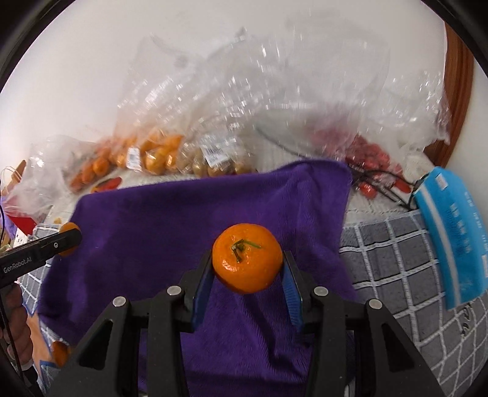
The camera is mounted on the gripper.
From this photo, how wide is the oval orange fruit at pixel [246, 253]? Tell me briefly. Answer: About 1.5 in, judging by the image.
